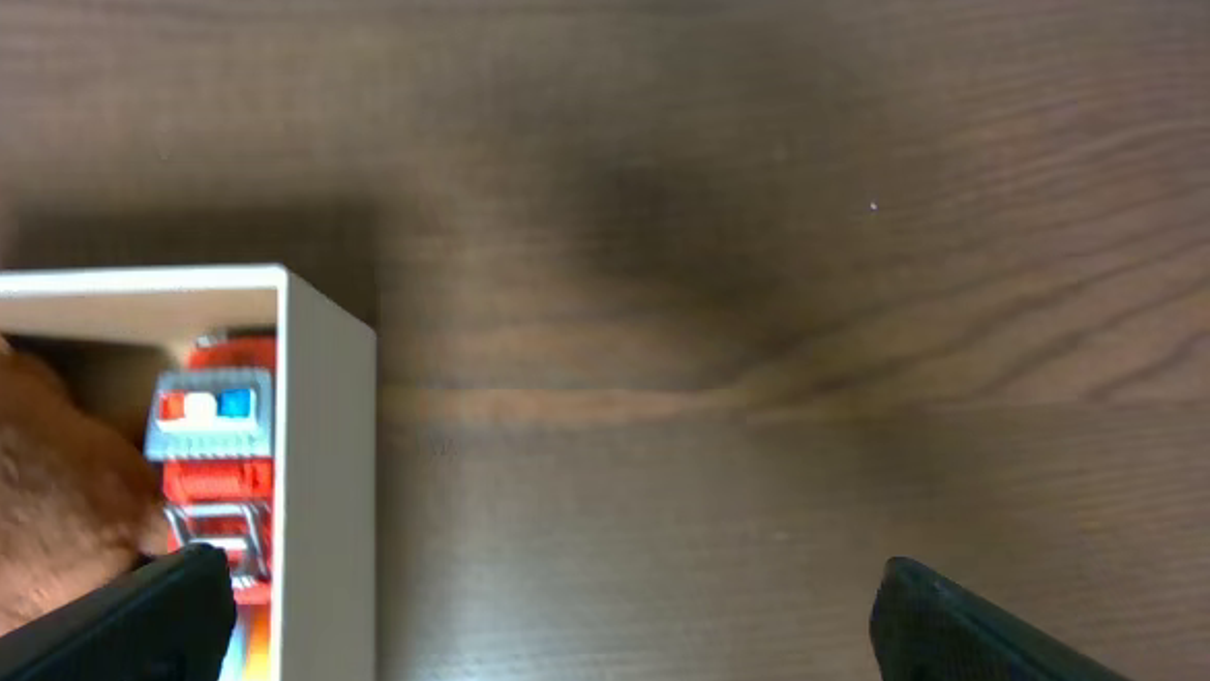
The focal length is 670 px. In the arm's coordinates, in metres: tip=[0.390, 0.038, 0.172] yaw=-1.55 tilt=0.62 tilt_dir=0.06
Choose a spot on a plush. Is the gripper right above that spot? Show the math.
Plush: pixel (25, 520)
Spot straight below the gripper: (554, 532)
Gap right in the picture: about -0.162 m
Gap up in the picture: about 0.005 m
Picture right, in the arm's axes = (cos(yaw), sin(yaw)) = (cos(-1.55), sin(-1.55)) = (0.021, -1.000)
Picture up, in the arm's axes = (-sin(yaw), cos(yaw)) = (1.000, 0.021)
Move = gap right * picture right + gap up * picture up = -0.162 * (0.021, -1.000) + 0.005 * (1.000, 0.021) = (0.002, 0.162) m
New position = tip + move = (0.390, 0.038) + (0.002, 0.162) = (0.392, 0.200) m
Distance to move = sqrt(0.002^2 + 0.162^2) = 0.162 m
Lined up (within 0.02 m)? 0.162 >= 0.02, so no
